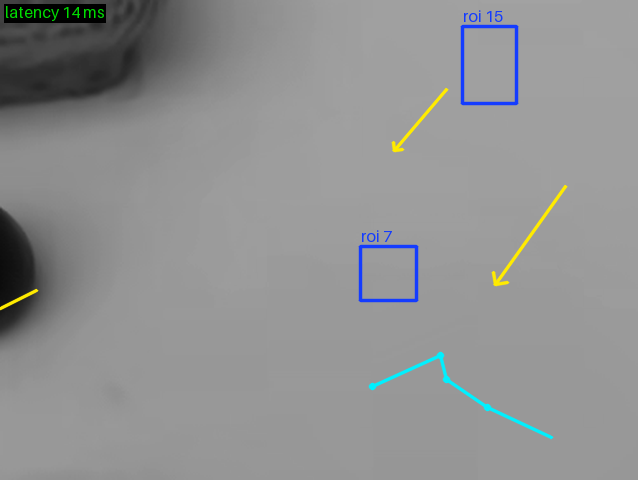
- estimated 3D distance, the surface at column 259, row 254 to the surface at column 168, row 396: 7.5 cm.
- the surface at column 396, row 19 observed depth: 51.3 cm.
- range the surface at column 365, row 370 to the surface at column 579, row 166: 14.2 cm.
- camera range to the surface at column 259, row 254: 44.3 cm.
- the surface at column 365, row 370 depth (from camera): 40.8 cm.
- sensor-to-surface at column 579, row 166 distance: 45.5 cm.
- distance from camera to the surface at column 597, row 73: 48.4 cm.
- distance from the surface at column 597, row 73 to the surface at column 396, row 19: 10.5 cm.
